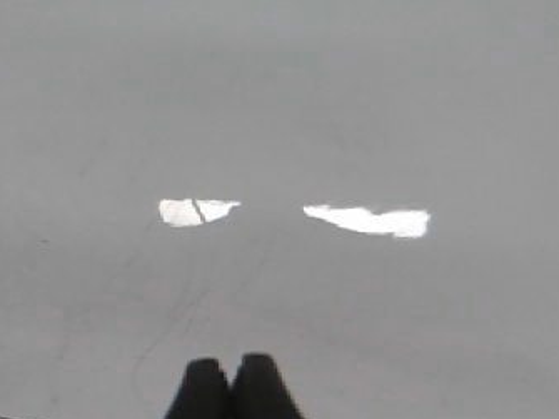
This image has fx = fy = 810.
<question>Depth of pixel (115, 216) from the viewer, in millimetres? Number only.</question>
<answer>292</answer>
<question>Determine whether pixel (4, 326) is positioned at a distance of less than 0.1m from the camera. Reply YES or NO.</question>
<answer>NO</answer>
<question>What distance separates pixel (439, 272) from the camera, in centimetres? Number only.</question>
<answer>29.3</answer>
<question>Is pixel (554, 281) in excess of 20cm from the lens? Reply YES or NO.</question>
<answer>YES</answer>
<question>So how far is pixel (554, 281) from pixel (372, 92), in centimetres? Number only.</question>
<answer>9.1</answer>
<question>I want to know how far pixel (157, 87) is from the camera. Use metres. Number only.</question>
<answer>0.287</answer>
